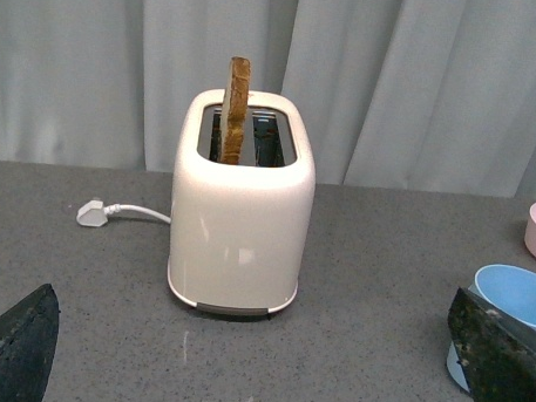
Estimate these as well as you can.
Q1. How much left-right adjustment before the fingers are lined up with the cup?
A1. right by 27.7 cm

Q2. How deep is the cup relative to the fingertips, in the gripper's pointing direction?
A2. approximately 24.7 cm

